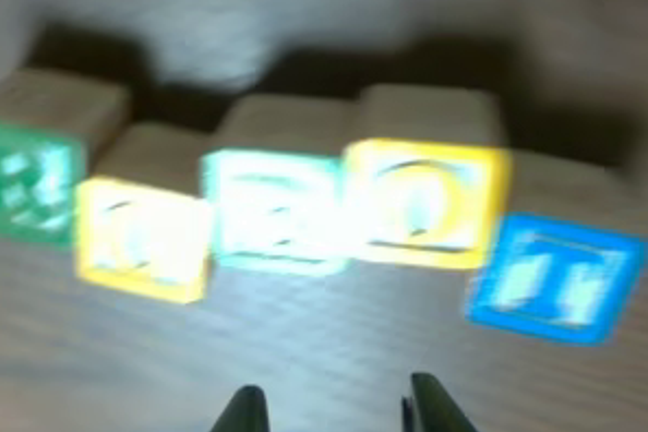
1. The yellow-faced cube at pixel (142, 210) width?
Looks like 3.1 centimetres.
